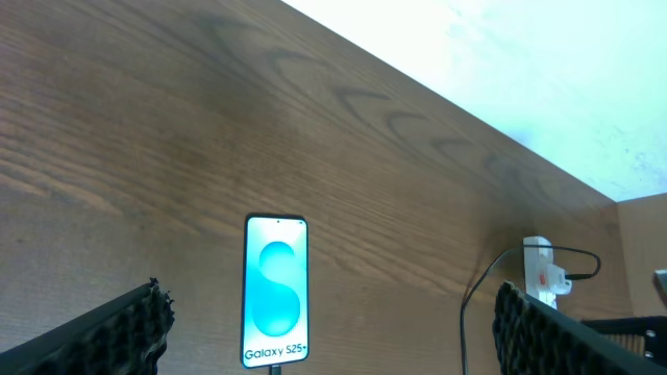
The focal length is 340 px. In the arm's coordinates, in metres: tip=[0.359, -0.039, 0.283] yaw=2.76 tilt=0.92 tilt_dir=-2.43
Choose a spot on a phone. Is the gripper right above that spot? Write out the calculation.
Phone: pixel (274, 311)
Going straight down, the gripper lands at: (179, 302)
Gap right in the image ≈ 0.096 m
Gap up in the image ≈ -0.008 m
Image right, in the arm's axes = (cos(yaw), sin(yaw)) = (cos(2.76), sin(2.76)) = (-0.928, 0.372)
Image up, in the arm's axes = (-sin(yaw), cos(yaw)) = (-0.372, -0.928)
Move = gap right × image right + gap up × image up = 0.096 × (-0.928, 0.372) + (-0.008) × (-0.372, -0.928) = (-0.086, 0.043) m
New position = tip + move = (0.359, -0.039) + (-0.086, 0.043) = (0.273, 0.004) m
Length of the move = √((-0.086)² + 0.043²) = 0.096 m
Lined up (within 0.02 m)? 0.096 ≥ 0.02, so no
